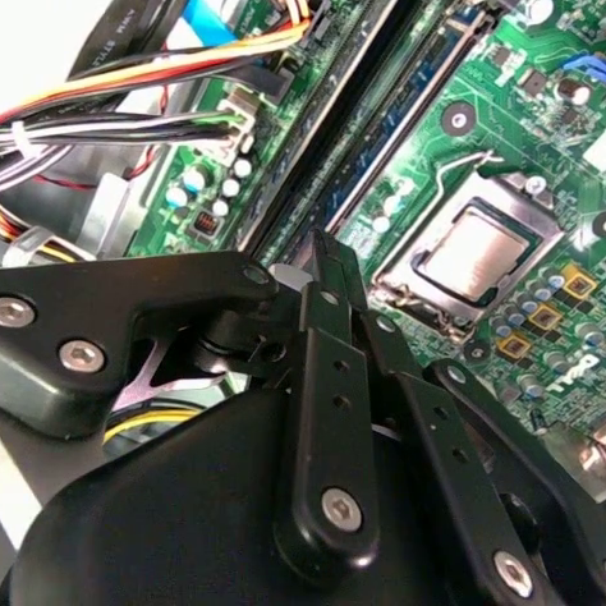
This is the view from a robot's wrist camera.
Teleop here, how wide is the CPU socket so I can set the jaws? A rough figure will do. Looks like 6 centimeters.
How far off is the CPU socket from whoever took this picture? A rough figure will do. Close to 20 centimeters.
